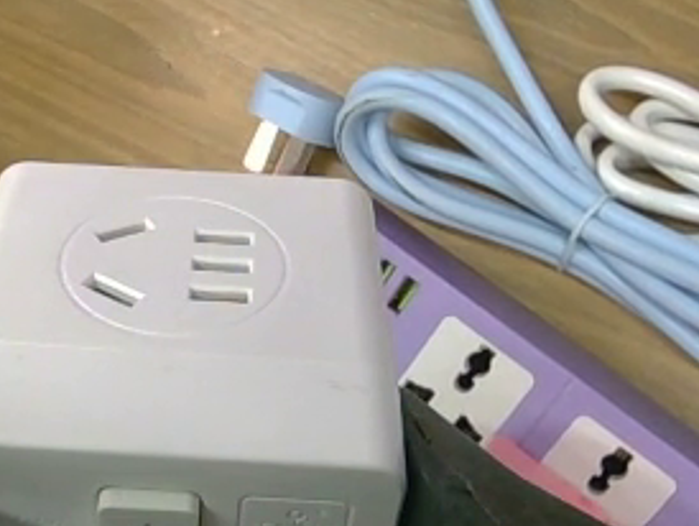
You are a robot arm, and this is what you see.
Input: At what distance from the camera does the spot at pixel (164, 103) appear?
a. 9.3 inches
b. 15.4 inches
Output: b
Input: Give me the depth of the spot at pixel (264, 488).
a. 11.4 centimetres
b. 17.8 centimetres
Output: a
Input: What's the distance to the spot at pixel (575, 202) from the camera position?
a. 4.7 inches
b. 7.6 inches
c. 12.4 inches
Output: c
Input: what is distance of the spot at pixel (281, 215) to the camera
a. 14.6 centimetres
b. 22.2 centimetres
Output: a
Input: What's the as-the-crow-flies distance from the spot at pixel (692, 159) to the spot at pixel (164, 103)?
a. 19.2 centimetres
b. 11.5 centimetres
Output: a
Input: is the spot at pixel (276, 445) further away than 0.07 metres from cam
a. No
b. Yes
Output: b
